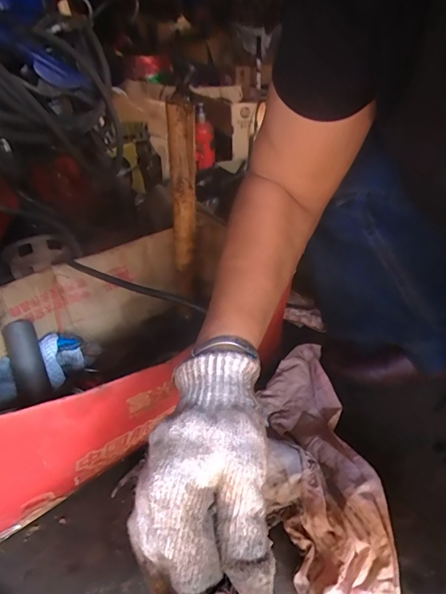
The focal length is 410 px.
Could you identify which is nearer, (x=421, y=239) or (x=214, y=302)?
(x=214, y=302)

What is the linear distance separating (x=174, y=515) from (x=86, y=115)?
71.2cm

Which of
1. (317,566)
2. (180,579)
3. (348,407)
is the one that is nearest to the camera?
(180,579)

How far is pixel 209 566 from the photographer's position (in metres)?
0.208

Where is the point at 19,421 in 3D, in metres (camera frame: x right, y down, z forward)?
(-0.161, 0.099, 0.324)

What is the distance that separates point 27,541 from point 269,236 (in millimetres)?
379

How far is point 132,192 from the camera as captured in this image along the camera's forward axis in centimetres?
99.6

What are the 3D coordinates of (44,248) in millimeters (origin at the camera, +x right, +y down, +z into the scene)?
(-290, -79, 663)

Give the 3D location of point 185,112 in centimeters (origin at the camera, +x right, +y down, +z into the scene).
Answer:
(-4.3, -21.1, 46.7)

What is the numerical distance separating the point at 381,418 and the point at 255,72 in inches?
72.80

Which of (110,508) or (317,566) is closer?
(317,566)

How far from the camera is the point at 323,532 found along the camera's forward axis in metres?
0.362

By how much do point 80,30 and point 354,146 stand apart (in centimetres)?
67.6

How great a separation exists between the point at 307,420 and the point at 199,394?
285 millimetres

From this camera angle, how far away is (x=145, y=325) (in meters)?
0.617

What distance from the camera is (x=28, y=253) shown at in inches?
25.60

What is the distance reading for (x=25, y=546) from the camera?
15.80 inches

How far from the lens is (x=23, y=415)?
12.73 inches

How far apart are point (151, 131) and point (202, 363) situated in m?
0.967

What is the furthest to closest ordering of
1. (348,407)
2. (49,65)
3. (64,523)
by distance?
(49,65), (348,407), (64,523)

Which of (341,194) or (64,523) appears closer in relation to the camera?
(341,194)

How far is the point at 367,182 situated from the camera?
0.350 m

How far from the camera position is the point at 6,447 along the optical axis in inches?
13.00
